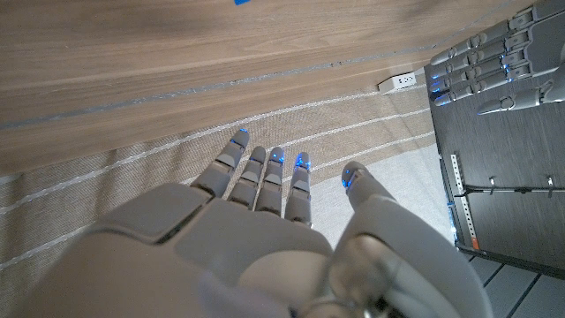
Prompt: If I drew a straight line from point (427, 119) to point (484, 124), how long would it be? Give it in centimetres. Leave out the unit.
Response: 104.6

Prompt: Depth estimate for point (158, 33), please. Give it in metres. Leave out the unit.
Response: 0.196

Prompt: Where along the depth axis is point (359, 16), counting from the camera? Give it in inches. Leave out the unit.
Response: 11.2

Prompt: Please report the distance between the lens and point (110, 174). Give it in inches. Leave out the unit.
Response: 20.3

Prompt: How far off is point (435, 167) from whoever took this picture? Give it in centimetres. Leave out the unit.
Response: 96.2

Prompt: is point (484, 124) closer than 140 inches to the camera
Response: yes

